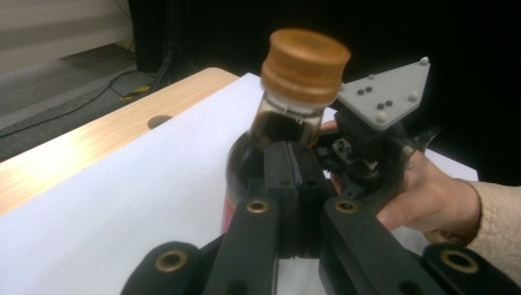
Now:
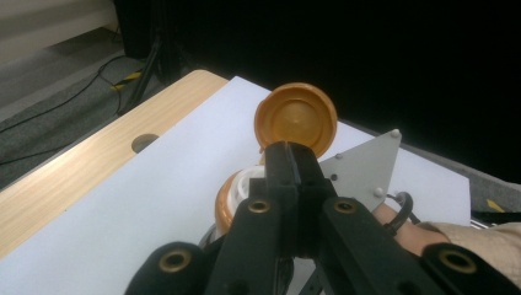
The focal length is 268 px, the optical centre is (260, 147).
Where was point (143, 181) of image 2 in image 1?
[158, 151]
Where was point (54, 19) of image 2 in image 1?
[74, 31]
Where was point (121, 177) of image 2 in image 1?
[136, 146]
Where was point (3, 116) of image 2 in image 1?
[13, 119]
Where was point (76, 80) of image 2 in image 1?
[87, 90]
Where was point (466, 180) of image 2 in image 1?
[474, 170]
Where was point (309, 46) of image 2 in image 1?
hidden
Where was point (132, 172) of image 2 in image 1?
[147, 143]
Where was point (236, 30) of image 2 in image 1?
[247, 42]
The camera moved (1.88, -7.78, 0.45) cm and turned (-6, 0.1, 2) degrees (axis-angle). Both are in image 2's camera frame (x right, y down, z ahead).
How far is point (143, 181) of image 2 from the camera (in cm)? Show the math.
In image 1: (158, 151)
Lens distortion: small
With the camera's turn undone = (158, 151) rotated by (6, -0.1, -2) degrees = (157, 126)
Shift in y = 126 - 181 = -55 px
Pixels from centre = 126 - 147 = -21 px
Depth = (focal length · move down - pixels from centre · move ahead) / shift = (268 · (-7.78) - (-21) · 0.45) / (-55) = (-2085.04 - (-9.45)) / (-55) = -2075.59 / (-55) = 37.7 cm
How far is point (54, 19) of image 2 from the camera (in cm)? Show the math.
In image 1: (74, 31)
Lens distortion: small
With the camera's turn undone = (74, 31) rotated by (6, -0.1, -2) degrees = (59, 3)
Shift in y = 3 - 19 = -16 px
Pixels from centre = 3 - 147 = -144 px
Depth = (focal length · move down - pixels from centre · move ahead) / shift = (268 · (-7.78) - (-144) · 0.45) / (-16) = (-2085.04 - (-64.8)) / (-16) = -2020.24 / (-16) = 126.3 cm
